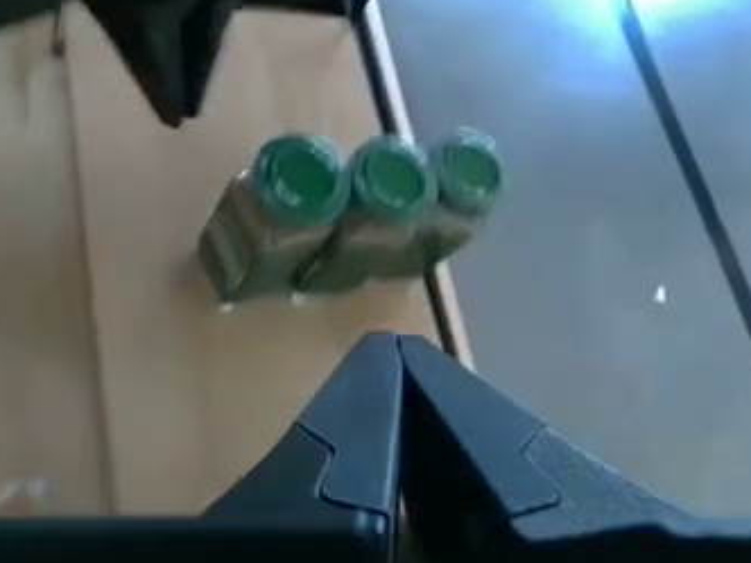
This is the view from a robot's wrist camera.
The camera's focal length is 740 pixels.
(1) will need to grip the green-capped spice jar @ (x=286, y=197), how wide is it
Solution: 5.2 centimeters.
